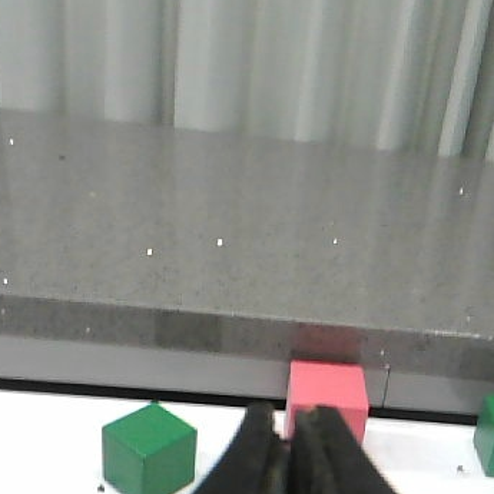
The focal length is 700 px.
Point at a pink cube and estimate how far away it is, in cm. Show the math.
Position in the image: (322, 384)
Endpoints: (287, 397), (368, 404)
Size in pixels = √((368 - 287)² + (404 - 397)²) = 81 px
Actual size ≈ 6.2 cm
Depth = focal length · actual size / size in pixels = 700 · 6.2 / 81 = 53.6 cm
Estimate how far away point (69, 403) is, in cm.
59.4
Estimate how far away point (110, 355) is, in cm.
59.2
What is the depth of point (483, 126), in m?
1.165
